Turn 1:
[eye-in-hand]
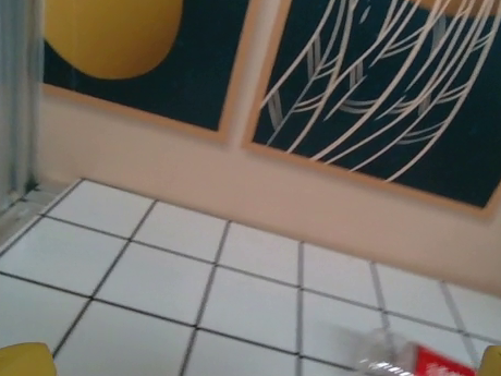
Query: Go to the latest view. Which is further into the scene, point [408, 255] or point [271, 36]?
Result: I think point [408, 255].
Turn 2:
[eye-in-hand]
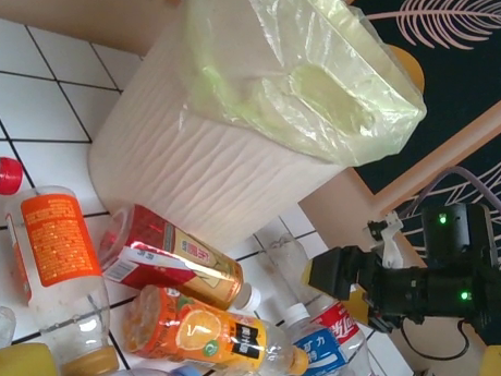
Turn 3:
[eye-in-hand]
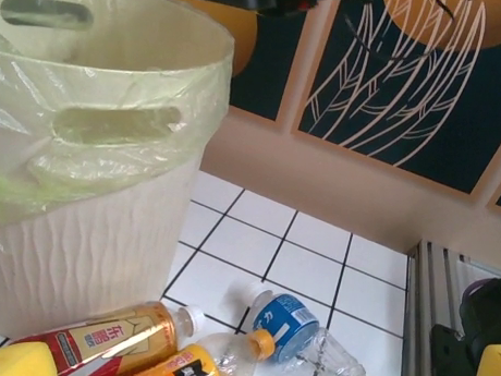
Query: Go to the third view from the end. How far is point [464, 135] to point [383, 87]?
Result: The distance is about 11.4cm.
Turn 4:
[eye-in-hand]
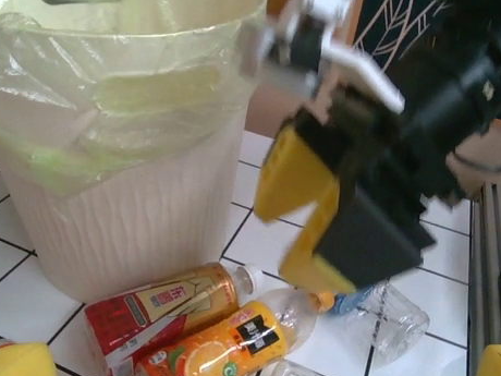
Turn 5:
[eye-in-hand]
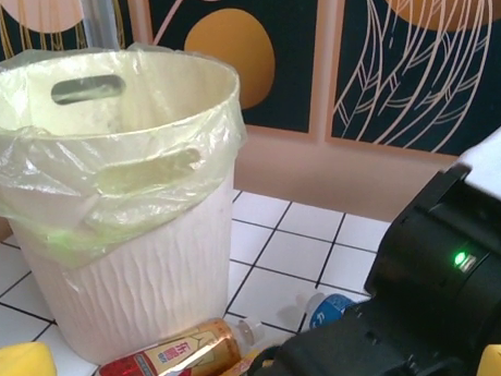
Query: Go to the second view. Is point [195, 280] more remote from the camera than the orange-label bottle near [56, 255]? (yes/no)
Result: Yes.
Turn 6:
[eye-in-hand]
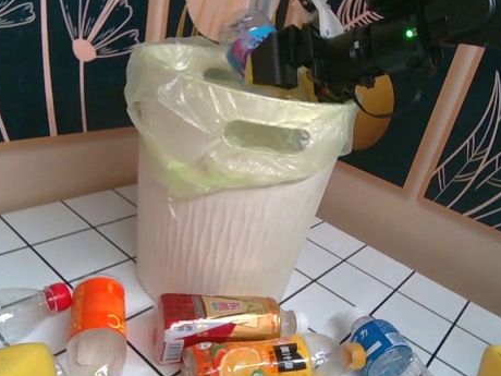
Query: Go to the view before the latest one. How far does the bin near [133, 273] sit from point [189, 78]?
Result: I get 25.6cm.
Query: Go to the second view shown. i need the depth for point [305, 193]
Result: Close to 42.6cm.
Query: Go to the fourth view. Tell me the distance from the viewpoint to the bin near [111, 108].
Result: 29.2cm.
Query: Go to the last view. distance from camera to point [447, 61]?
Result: Close to 73.4cm.
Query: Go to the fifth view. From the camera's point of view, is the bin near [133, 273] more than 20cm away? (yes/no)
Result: Yes.
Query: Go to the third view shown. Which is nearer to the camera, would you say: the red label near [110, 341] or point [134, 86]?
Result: Pretty sure it's point [134, 86].
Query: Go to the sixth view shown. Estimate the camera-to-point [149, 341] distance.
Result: Maybe 49.5cm.
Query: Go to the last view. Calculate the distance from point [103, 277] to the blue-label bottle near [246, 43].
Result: I'd say 31.7cm.
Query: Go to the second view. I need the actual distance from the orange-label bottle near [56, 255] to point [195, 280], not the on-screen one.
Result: It comes to 13.5cm.
